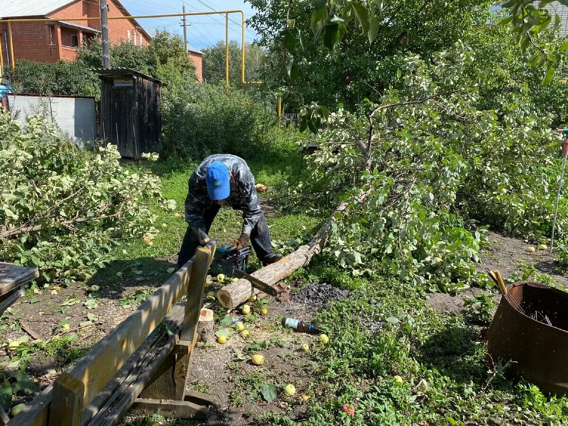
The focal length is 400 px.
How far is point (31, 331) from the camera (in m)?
3.858
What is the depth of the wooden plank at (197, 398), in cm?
299.4
